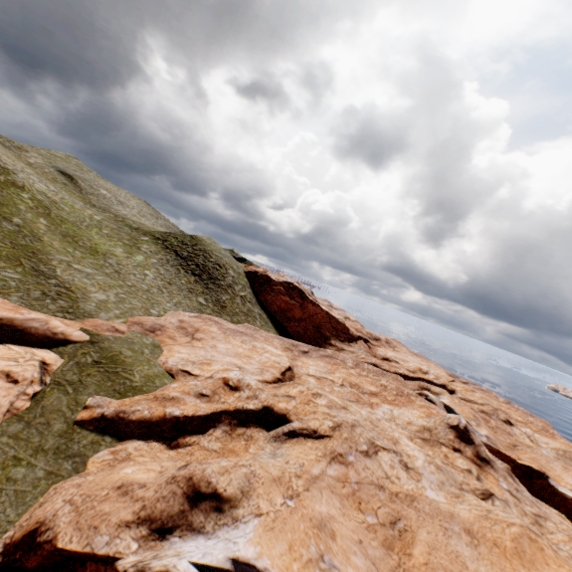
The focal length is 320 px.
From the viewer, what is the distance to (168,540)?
41.3 feet

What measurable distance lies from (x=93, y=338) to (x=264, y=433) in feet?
47.6

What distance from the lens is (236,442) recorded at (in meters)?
20.8

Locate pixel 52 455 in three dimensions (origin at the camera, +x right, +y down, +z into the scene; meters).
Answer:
(-11.93, 8.63, 16.83)

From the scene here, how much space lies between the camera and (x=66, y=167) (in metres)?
68.9

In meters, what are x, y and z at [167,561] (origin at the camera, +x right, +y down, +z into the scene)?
(-3.88, 9.04, 10.89)

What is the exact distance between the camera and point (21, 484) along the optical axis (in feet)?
49.7

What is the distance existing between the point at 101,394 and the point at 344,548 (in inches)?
647

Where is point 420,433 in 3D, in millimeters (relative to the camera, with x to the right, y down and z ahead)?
(13436, 14683, 32147)

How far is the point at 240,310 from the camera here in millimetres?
47812

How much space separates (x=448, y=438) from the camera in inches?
1241

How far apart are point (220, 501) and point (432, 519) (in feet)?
43.0

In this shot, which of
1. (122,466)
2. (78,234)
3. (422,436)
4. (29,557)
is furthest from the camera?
(78,234)

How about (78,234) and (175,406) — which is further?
(78,234)

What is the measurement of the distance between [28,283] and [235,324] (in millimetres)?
22307

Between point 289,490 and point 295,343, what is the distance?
28.8m

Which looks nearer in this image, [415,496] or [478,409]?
[415,496]

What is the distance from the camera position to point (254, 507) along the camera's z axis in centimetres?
1396

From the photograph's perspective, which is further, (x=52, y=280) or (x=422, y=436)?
(x=422, y=436)

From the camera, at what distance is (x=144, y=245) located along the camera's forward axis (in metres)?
48.3

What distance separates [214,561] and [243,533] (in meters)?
1.93

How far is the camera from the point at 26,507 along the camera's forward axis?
1454cm

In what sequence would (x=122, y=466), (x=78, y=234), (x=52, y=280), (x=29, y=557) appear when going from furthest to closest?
(x=78, y=234) → (x=52, y=280) → (x=122, y=466) → (x=29, y=557)
